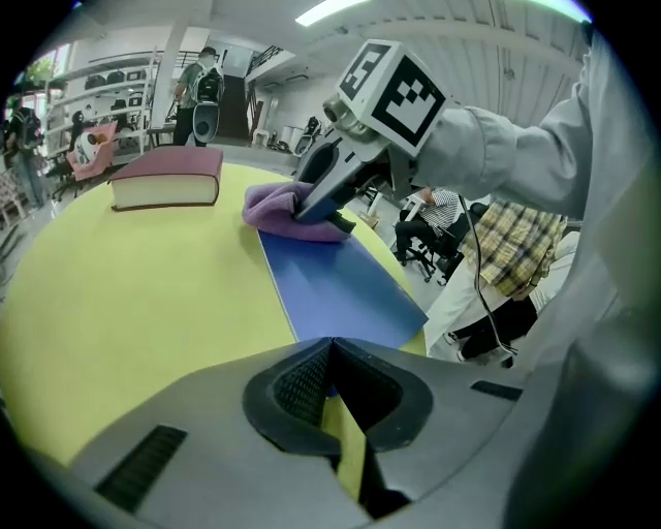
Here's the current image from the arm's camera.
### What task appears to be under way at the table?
Wiping or handling items with a cloth

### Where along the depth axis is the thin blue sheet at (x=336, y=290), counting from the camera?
155 mm

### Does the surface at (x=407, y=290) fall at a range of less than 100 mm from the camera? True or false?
False

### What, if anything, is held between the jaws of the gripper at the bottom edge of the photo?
Nothing apparent

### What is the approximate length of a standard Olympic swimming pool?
A standard Olympic swimming pool is 50 metres long.

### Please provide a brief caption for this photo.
Robotic grippers working at a round yellow table

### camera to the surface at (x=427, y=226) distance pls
1801 mm

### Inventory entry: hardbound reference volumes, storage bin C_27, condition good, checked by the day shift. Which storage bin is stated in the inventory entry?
C_27

